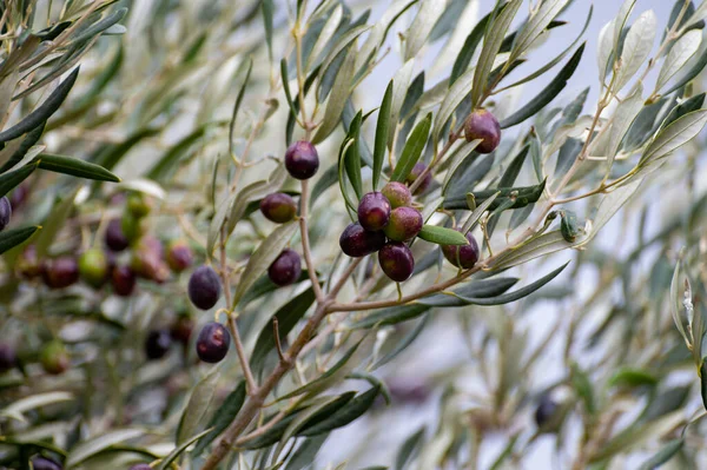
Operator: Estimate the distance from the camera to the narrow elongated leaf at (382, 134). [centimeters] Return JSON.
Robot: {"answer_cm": 49.8}
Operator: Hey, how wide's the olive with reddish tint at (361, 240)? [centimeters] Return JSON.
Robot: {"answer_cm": 1.3}
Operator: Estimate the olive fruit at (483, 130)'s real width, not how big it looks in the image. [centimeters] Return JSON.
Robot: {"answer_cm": 1.4}
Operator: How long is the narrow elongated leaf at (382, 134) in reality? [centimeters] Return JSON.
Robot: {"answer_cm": 4.4}
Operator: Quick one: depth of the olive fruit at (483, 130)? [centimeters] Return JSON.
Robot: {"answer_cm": 51.2}
